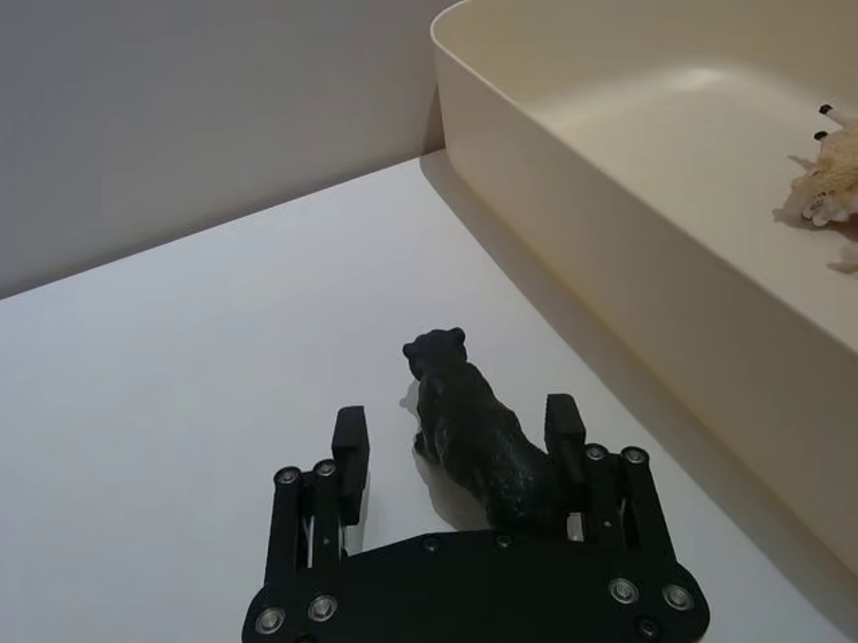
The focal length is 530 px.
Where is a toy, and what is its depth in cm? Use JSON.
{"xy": [472, 436], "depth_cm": 15.6}
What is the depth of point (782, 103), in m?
0.335
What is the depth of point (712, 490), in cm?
18.4
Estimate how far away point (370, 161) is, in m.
0.318
